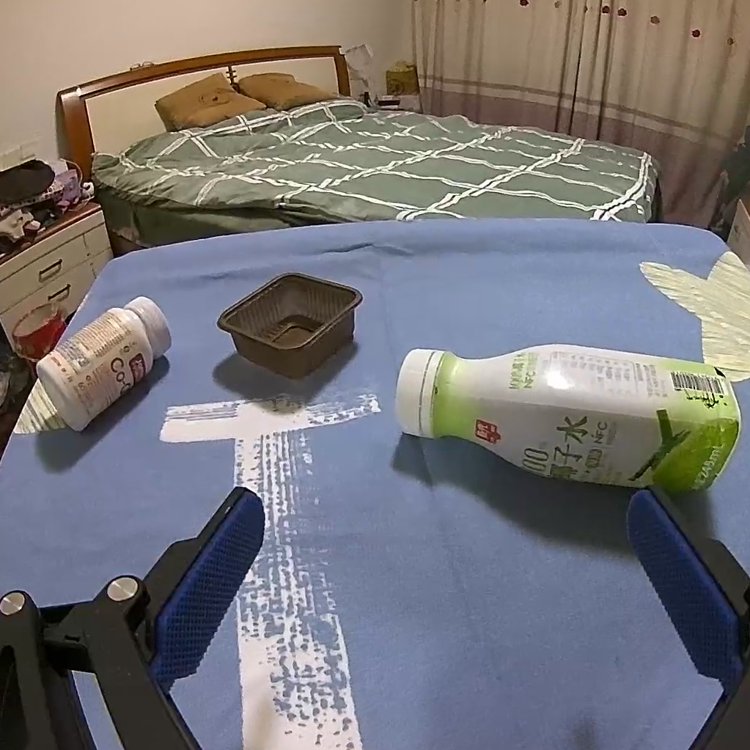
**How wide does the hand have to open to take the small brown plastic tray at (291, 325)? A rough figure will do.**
7 centimeters

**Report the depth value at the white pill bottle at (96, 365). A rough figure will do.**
19 centimeters

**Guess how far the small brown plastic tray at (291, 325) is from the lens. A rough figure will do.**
28 centimeters

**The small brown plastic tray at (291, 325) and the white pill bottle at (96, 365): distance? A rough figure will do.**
13 centimeters

